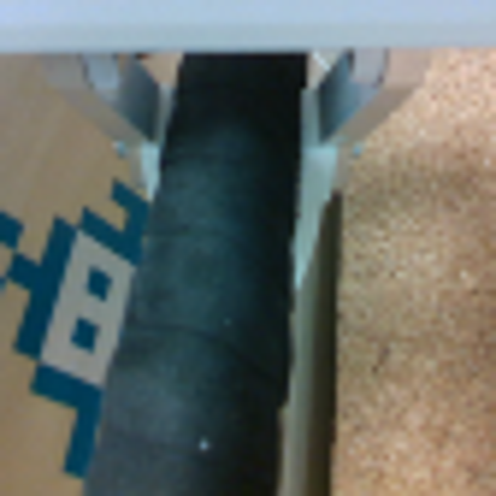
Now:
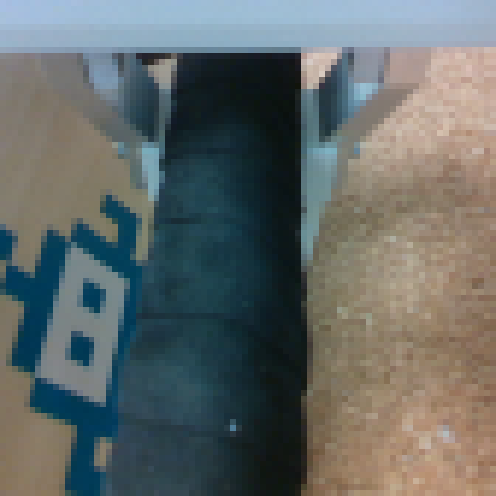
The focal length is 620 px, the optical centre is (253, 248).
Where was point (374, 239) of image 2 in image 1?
out of view
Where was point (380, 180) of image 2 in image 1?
out of view
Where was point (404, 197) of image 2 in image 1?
out of view
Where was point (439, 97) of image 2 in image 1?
out of view
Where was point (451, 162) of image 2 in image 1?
out of view
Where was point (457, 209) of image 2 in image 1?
out of view
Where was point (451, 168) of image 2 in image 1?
out of view
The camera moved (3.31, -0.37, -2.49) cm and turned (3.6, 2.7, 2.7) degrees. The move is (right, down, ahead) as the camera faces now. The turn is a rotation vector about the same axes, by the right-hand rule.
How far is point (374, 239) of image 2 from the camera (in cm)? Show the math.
In image 1: out of view, so can't triangulate
Depth by eye ≈ 27.6 cm
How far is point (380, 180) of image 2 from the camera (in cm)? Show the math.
In image 1: out of view, so can't triangulate
Depth by eye ≈ 28.9 cm
